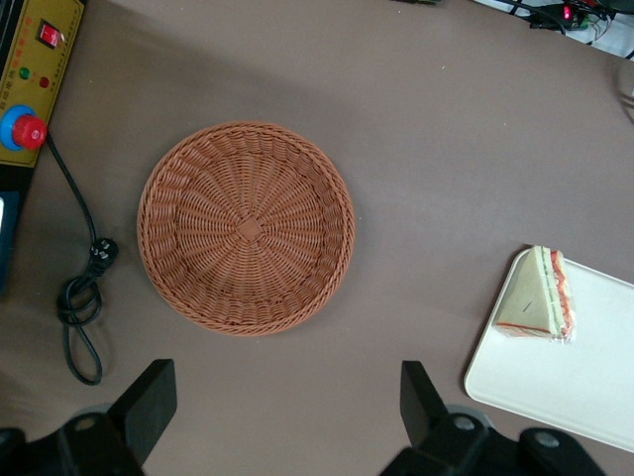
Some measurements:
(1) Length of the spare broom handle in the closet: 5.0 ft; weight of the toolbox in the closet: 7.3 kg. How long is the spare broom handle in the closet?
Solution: The spare broom handle is 5.0 ft long.
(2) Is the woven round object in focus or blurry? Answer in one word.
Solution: Focused
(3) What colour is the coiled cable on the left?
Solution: The coiled cable is black.
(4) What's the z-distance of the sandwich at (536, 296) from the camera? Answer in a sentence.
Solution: Its depth is about 555 mm.
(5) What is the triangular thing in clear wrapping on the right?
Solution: It is a sandwich.
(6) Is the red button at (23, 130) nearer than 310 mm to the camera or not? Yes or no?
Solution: no
